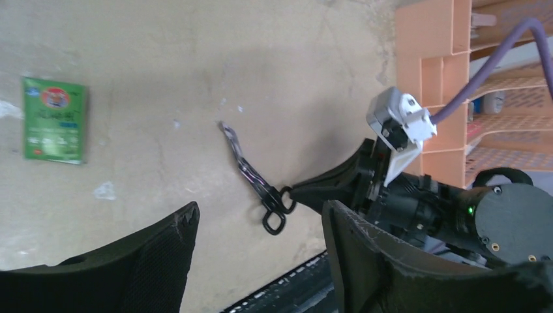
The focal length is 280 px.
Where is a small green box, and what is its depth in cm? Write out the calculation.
Location: (54, 99)
Endpoints: (52, 160), (54, 81)
Span in the image = √((54 - 52)² + (160 - 81)²) = 79 px
Physical span ≈ 5.6 cm
Distance = focal length · physical span / span in the image = 280 · 5.6 / 79 = 19.8 cm
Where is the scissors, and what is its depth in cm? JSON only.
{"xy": [269, 195], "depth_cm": 34.1}
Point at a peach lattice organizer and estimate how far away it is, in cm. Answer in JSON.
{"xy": [436, 40], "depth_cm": 41.8}
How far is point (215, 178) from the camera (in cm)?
30.3
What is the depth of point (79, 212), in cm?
23.2
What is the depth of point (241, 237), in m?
0.335
